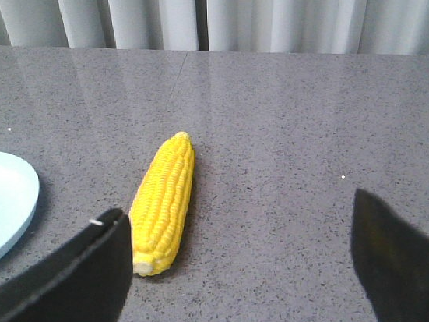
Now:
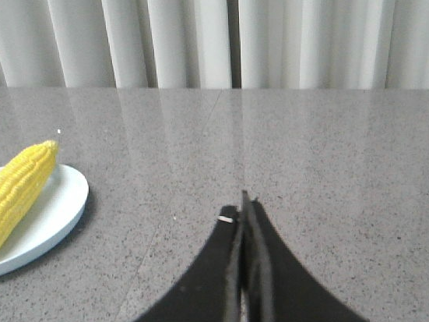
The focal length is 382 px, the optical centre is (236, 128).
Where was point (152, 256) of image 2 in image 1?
hidden
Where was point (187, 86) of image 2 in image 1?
[149, 47]
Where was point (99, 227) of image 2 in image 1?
[54, 229]
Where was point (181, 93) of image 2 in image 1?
[143, 56]
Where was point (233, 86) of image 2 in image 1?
[200, 49]
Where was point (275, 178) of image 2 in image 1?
[244, 165]
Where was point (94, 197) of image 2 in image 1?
[47, 191]
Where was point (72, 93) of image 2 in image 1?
[18, 54]
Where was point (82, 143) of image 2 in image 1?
[32, 121]
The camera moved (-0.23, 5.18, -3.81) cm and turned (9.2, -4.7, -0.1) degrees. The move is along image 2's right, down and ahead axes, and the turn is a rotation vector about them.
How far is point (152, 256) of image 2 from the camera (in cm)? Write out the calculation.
In image 1: hidden, so can't triangulate
Depth by eye ≈ 35.9 cm
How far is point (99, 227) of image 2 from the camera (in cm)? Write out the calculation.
In image 1: (54, 229)
Lens distortion: small
With the camera's turn undone = (54, 229) rotated by (-9.2, 4.7, 0.1) degrees = (82, 293)
Parallax in y = 293 − 227 = 66 px
Pixels from centre = 293 − 128 = 165 px
Depth = (focal length × move down − pixels from centre × move ahead) ÷ parallax = (382 × 5.18 − 165 × (-3.81)) ÷ 66 = (1978.76 − (-628.65)) ÷ 66 = 2607.41 ÷ 66 = 39.5 cm
